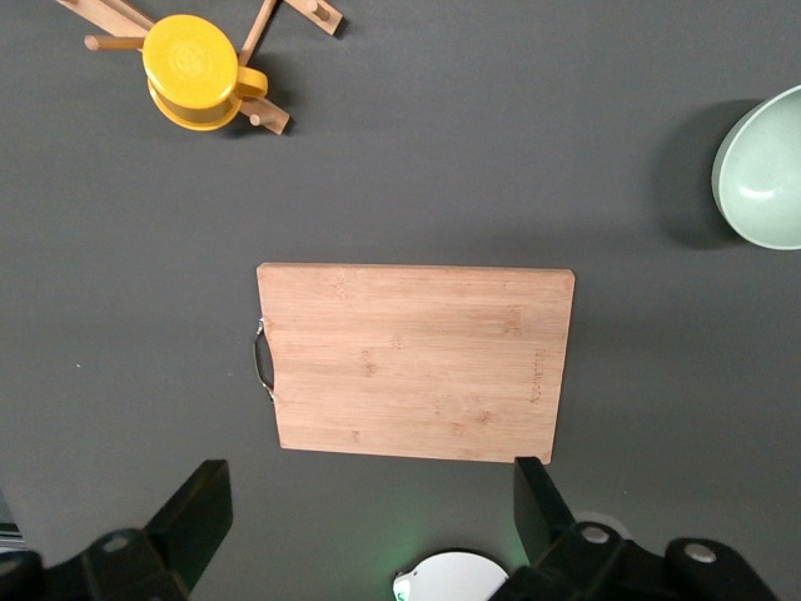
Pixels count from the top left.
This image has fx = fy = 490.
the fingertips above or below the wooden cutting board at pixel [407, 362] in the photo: below
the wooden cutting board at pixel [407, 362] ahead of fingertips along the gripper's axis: 37.5 cm
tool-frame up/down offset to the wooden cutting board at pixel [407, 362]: down 3.4 cm
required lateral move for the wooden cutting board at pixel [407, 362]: right
